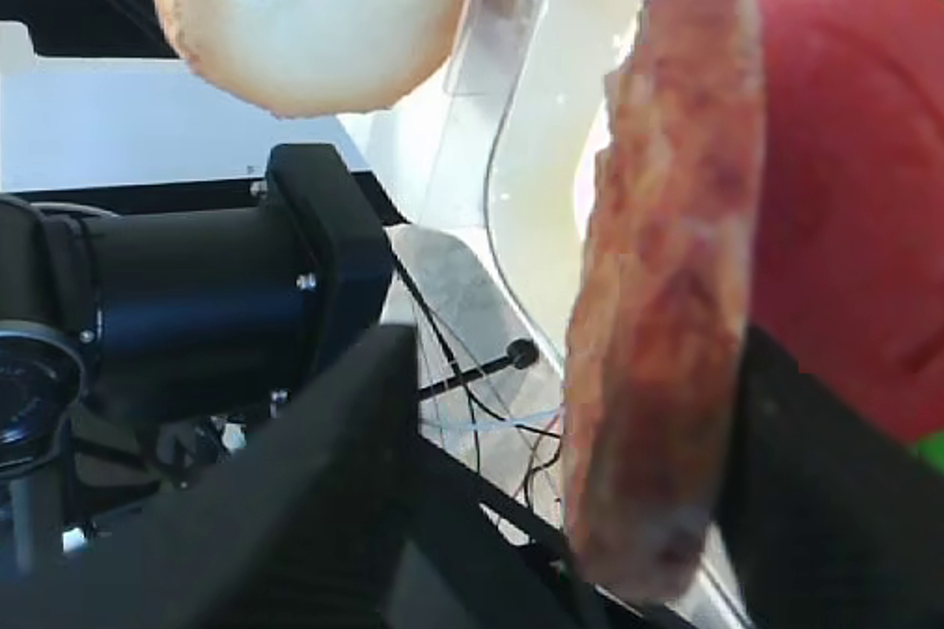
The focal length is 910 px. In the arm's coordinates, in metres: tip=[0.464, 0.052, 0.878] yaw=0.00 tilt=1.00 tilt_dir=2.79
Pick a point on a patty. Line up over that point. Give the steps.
Patty: pixel (661, 280)
Spot straight below the gripper: (829, 331)
Gap right in the image ~ 0.021 m, ignoring height (the point only appears left of the landing spot because of the viewpoint)
Gap up in the image ~ 0.017 m
Image right, in the arm's axes = (cos(yaw), sin(yaw)) = (cos(0.00), sin(0.00)) = (1.000, 0.000)
Image up, in the arm's axes = (-sin(yaw), cos(yaw)) = (0.000, 1.000)
Move = gap right * image right + gap up * image up = 0.021 * (1.000, 0.000) + 0.017 * (0.000, 1.000) = (0.021, 0.017) m
Target = tip + move = (0.464, 0.052) + (0.021, 0.017) = (0.485, 0.069) m
Distance to move = sqrt(0.021**2 + 0.017**2) = 0.027 m
Lined up to begin with (within 0.02 m)? 0.027 >= 0.02, so no
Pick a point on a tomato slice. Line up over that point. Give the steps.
Tomato slice: pixel (898, 195)
Spot straight below the gripper: (829, 331)
Gap right in the image ~ 0.013 m
Gap up in the image ~ 0.024 m
Image right, in the arm's axes = (cos(yaw), sin(yaw)) = (cos(0.00), sin(0.00)) = (1.000, 0.000)
Image up, in the arm's axes = (-sin(yaw), cos(yaw)) = (0.000, 1.000)
Move = gap right * image right + gap up * image up = 0.013 * (1.000, 0.000) + 0.024 * (0.000, 1.000) = (0.013, 0.024) m
Target = tip + move = (0.464, 0.052) + (0.013, 0.024) = (0.477, 0.076) m
Distance to move = sqrt(0.013**2 + 0.024**2) = 0.027 m
Lined up to begin with (within 0.02 m)? 0.027 >= 0.02, so no
